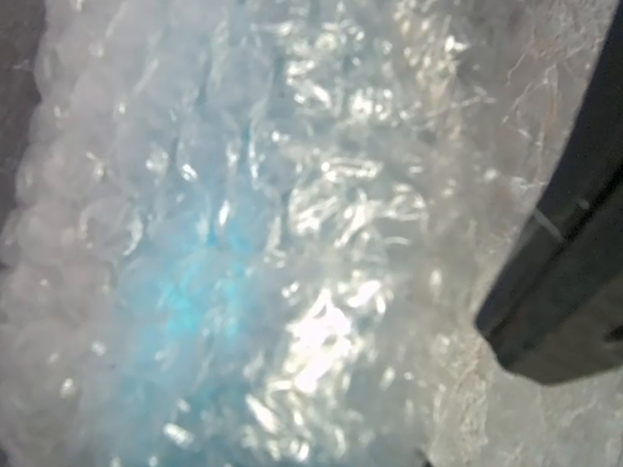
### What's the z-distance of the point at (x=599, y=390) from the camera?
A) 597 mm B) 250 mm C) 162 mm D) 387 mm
C

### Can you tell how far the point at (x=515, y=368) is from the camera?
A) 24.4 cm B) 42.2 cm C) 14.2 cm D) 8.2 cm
D

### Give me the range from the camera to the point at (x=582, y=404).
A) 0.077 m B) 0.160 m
B

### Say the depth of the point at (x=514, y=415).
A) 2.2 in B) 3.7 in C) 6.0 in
C

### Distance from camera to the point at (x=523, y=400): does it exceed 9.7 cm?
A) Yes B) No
A

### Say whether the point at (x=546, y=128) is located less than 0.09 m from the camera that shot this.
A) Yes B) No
B

